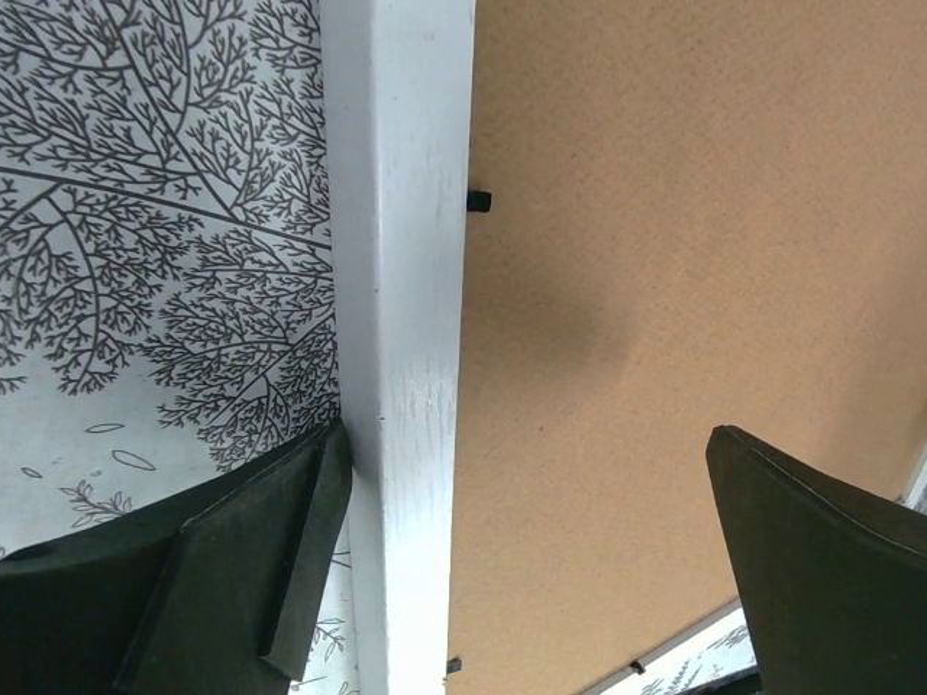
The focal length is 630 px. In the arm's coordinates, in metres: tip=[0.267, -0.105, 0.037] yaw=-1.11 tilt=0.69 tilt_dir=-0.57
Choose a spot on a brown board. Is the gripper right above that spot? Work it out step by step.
Brown board: at (764, 165)
Where the gripper would land: (500, 405)
Gap right in the picture: about 0.087 m
Gap up in the picture: about 0.049 m
Picture right, in the arm's axes = (cos(yaw), sin(yaw)) = (cos(-1.11), sin(-1.11)) = (0.445, -0.896)
Picture up, in the arm's axes = (-sin(yaw), cos(yaw)) = (0.896, 0.445)
Move = gap right * picture right + gap up * picture up = 0.087 * (0.445, -0.896) + 0.049 * (0.896, 0.445) = (0.083, -0.056) m
Goal = tip + move = (0.267, -0.105) + (0.083, -0.056) = (0.350, -0.161) m
Length of the move = sqrt(0.083^2 + (-0.056)^2) = 0.100 m
Lined up (within 0.02 m)? 0.100 >= 0.02, so no
